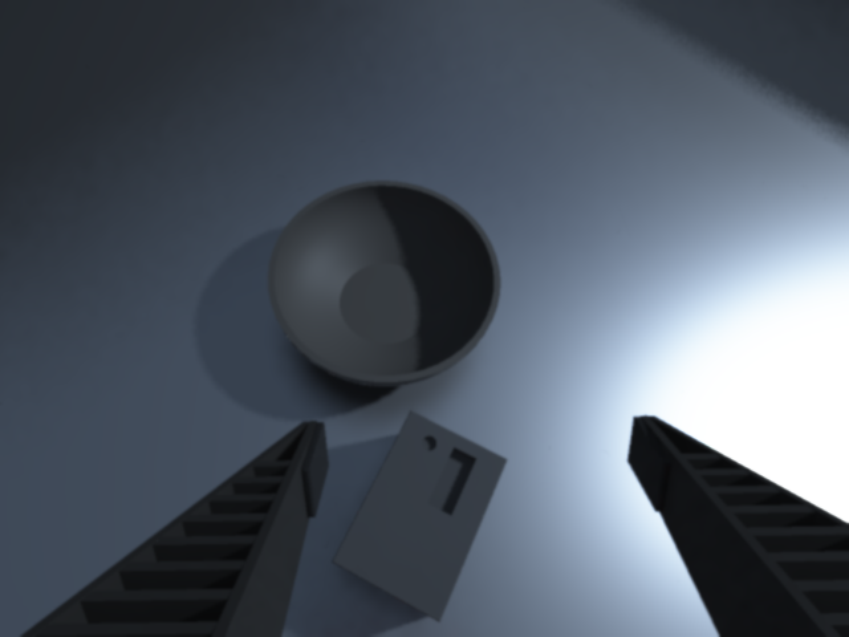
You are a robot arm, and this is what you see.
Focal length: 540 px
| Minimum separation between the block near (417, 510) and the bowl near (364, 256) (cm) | 2 centimeters |
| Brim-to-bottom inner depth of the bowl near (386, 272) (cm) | 4 centimeters |
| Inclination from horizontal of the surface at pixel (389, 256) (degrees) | 25° |
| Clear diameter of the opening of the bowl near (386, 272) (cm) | 15 centimeters |
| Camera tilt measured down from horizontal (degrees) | 64° |
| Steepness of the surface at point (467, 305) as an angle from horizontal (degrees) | 40° |
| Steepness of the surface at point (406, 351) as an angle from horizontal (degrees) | 28° |
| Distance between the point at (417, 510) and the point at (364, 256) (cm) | 20 centimeters |
